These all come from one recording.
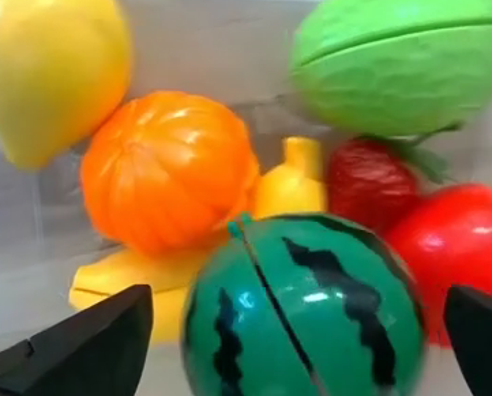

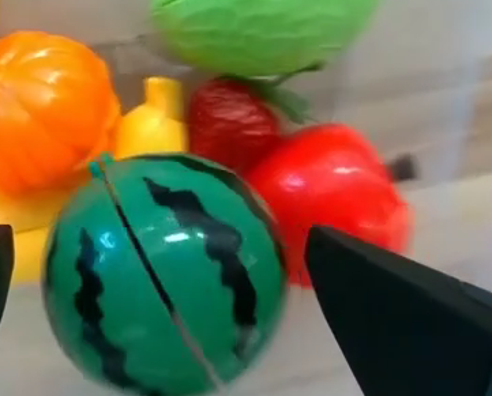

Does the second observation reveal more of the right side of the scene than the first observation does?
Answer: Yes
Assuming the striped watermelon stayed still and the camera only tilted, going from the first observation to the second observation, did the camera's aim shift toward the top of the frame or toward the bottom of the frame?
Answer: Toward the bottom of the frame
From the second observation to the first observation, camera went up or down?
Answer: Up
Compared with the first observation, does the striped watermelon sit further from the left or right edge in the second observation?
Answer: Right
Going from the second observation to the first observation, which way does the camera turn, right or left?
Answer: Left
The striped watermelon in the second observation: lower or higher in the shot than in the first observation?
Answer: Higher
